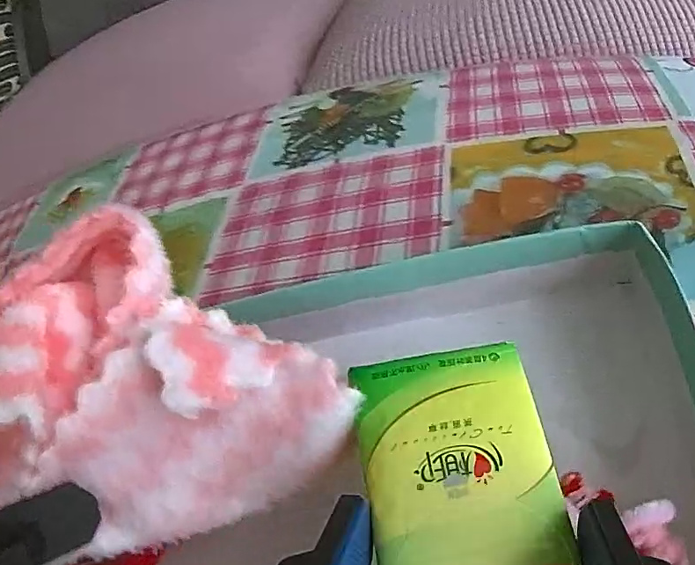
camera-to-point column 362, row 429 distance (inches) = 5.1
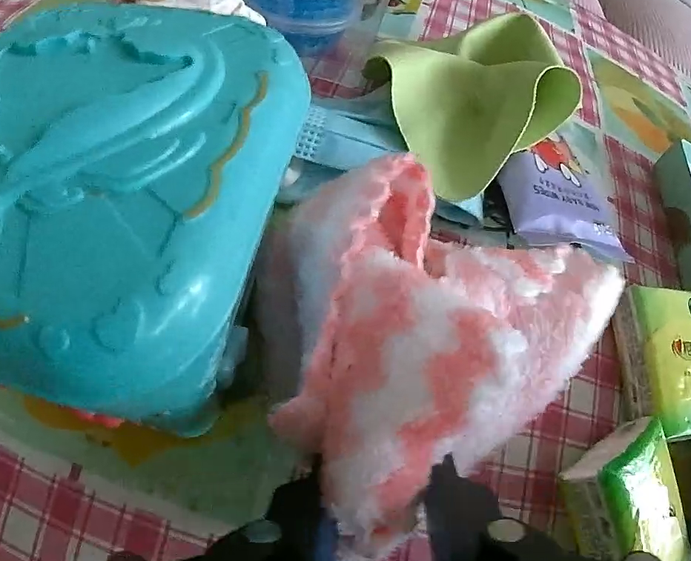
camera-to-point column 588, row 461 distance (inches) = 5.0
